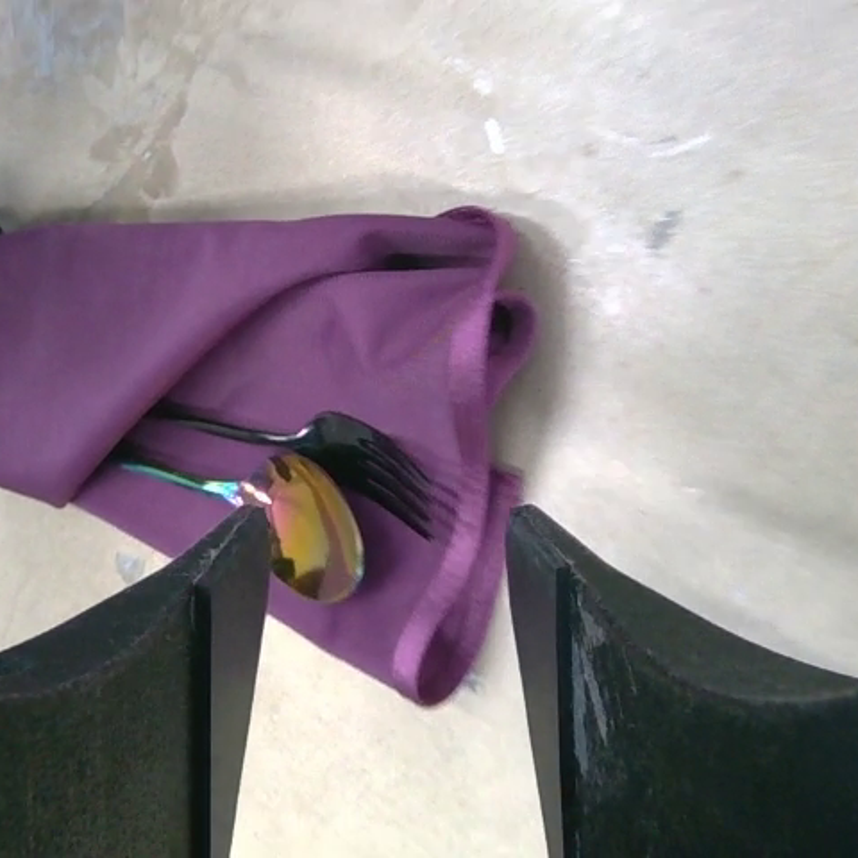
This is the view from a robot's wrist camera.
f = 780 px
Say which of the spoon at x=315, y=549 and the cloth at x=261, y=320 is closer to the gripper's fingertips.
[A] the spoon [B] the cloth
[A]

